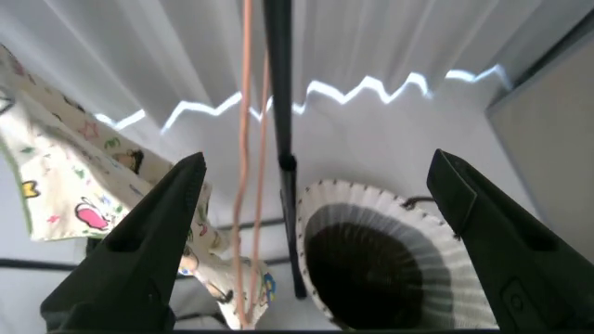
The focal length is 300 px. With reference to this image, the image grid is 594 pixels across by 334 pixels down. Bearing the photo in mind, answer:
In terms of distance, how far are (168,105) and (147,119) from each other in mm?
143

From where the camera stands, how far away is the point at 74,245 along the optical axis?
3.640 feet

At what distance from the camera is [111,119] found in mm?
1275

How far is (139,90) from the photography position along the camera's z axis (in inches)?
44.16

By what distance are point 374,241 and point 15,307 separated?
1268 mm

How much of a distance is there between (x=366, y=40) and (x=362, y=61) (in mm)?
124

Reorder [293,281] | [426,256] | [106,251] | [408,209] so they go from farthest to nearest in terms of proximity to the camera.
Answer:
[293,281], [426,256], [408,209], [106,251]

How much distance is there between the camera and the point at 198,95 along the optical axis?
1.234 meters

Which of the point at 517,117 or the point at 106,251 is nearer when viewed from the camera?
the point at 106,251

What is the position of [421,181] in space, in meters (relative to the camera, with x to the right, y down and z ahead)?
(0.522, 0.061, 1.241)

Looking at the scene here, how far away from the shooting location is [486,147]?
4.288ft

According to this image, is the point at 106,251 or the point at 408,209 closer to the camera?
the point at 106,251

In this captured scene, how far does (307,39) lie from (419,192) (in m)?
0.738

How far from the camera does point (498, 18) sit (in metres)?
1.070

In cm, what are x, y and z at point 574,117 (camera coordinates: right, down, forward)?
(97.3, -17.2, 103.2)

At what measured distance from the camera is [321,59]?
1.120m

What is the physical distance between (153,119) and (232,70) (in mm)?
410

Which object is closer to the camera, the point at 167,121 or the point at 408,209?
the point at 408,209

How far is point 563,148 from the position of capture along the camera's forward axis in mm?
1077

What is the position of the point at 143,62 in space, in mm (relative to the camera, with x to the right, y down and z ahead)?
(-518, -354, 1014)

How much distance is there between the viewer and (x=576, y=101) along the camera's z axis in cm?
102.1

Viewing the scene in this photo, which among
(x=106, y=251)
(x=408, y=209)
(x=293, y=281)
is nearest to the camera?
(x=106, y=251)

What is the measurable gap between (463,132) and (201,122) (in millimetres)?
1155
